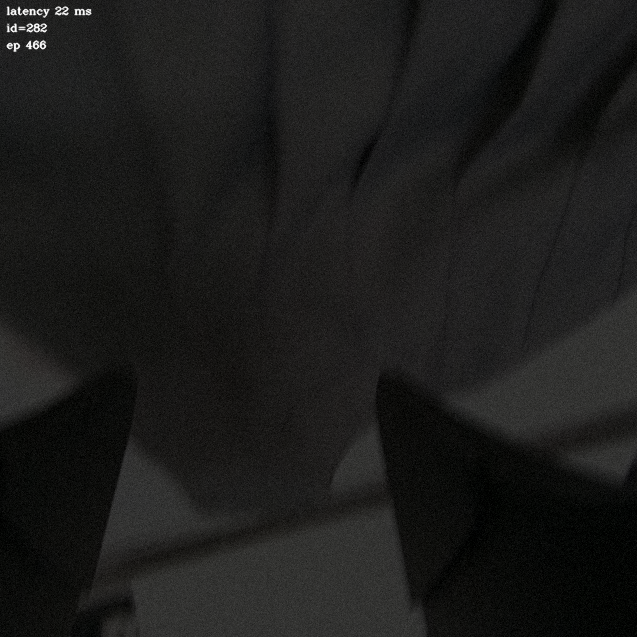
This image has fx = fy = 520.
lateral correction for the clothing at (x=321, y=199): right
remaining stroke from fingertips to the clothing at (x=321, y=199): 9.8 cm
